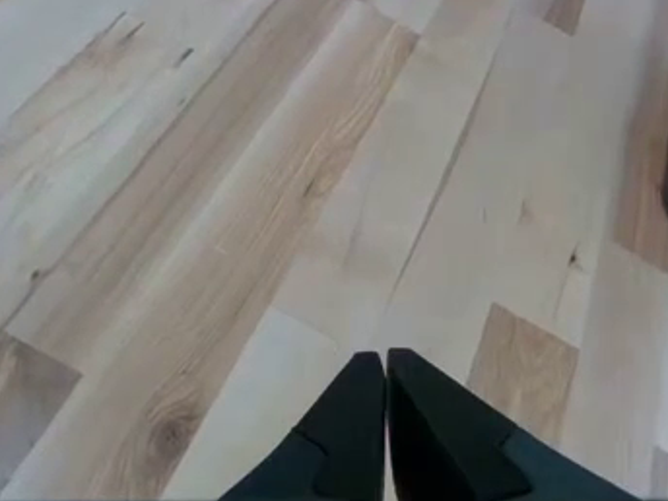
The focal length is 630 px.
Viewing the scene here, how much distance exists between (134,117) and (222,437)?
14.6 cm

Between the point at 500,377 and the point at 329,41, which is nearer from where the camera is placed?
the point at 500,377

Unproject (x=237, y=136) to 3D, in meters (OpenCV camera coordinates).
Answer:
(-0.044, -0.052, 0.290)

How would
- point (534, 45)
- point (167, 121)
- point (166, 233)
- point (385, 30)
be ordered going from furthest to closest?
point (534, 45), point (385, 30), point (167, 121), point (166, 233)

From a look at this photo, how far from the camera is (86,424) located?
0.684 ft

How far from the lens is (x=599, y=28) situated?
0.433 m

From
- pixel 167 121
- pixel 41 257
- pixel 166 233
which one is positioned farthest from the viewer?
pixel 167 121

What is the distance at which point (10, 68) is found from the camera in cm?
27.0

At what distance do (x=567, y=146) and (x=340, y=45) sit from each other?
0.140 meters

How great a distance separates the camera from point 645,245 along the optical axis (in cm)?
33.7

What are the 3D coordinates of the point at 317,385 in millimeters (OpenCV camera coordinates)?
(-6, 52, 241)

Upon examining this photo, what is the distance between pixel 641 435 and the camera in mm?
275

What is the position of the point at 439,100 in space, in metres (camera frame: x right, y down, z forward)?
(0.057, -0.082, 0.345)

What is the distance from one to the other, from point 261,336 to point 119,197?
8.2cm

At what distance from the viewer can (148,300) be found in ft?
0.778

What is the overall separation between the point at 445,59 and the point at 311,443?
33.0 centimetres

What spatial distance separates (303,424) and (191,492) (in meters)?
0.152

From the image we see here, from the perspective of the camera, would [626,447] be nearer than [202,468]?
No

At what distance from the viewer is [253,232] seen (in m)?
0.267

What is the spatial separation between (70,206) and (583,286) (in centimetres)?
23.7

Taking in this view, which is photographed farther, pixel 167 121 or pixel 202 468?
pixel 167 121

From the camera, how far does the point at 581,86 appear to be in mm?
392

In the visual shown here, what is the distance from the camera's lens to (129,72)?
289 millimetres
